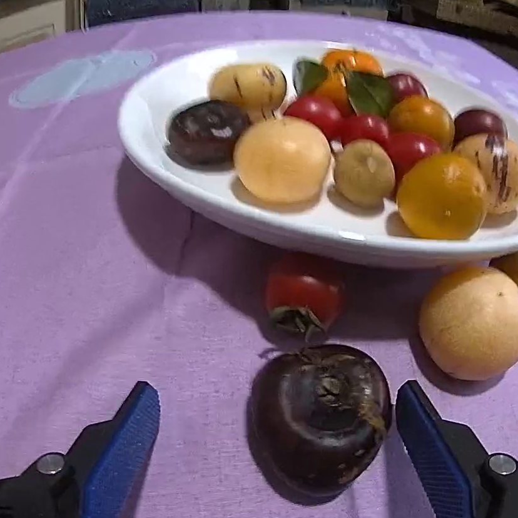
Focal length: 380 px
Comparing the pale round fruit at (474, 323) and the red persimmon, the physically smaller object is the red persimmon.
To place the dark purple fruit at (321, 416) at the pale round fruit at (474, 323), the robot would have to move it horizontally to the right in the image.
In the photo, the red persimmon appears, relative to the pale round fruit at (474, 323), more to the left.
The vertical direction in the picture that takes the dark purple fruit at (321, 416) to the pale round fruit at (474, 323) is up.
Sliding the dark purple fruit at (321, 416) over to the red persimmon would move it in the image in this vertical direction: up.
